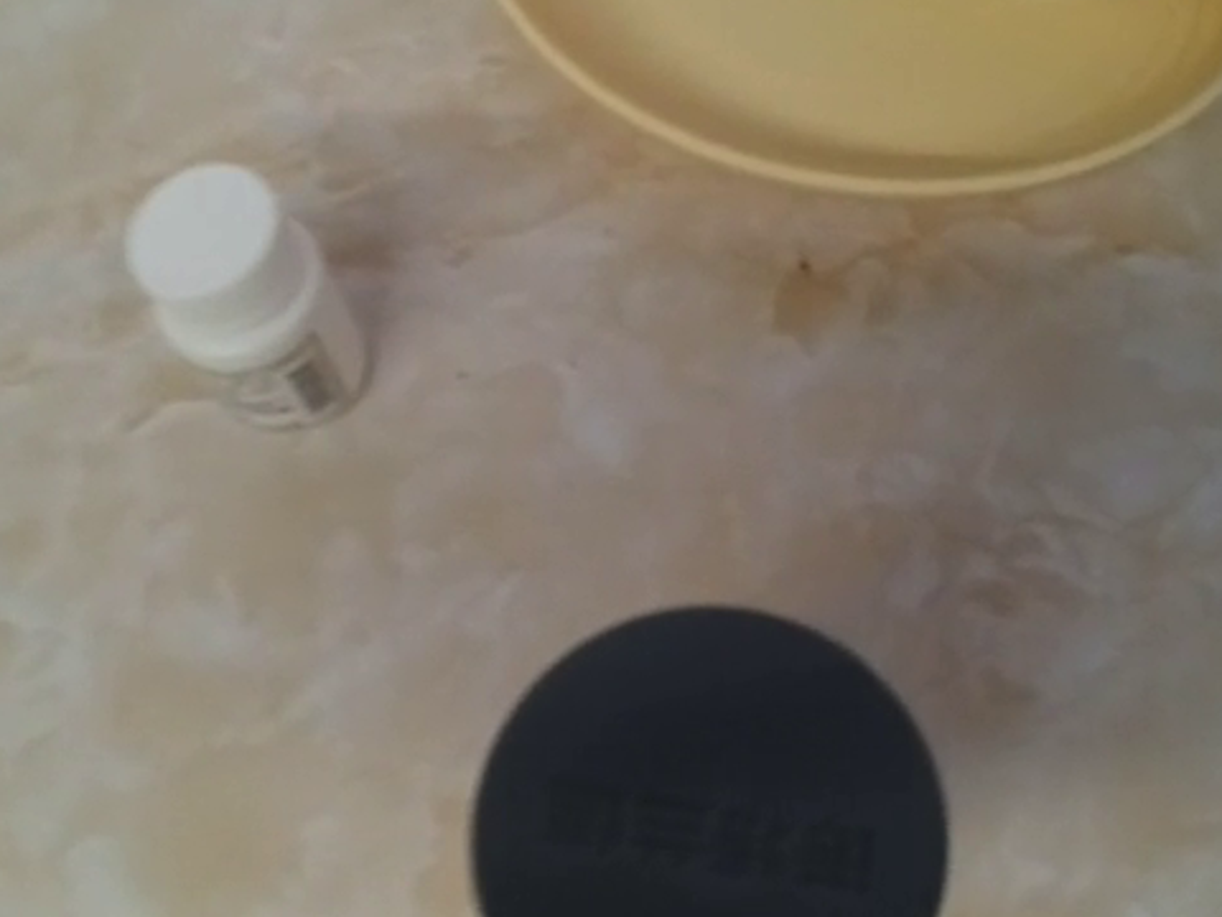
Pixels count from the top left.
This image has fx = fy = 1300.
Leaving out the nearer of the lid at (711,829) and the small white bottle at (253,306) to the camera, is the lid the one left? no
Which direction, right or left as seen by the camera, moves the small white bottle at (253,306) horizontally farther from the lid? left
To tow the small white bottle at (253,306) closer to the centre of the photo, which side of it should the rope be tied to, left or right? right
